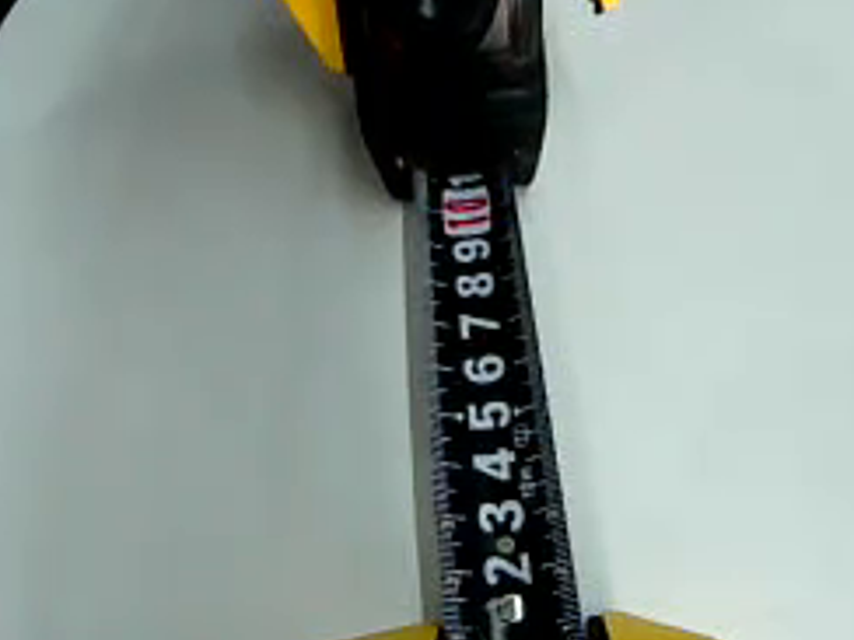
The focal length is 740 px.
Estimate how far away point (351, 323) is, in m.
0.165
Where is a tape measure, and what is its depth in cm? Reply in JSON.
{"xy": [509, 610], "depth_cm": 11.0}
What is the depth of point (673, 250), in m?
0.174
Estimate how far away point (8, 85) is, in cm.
23.0
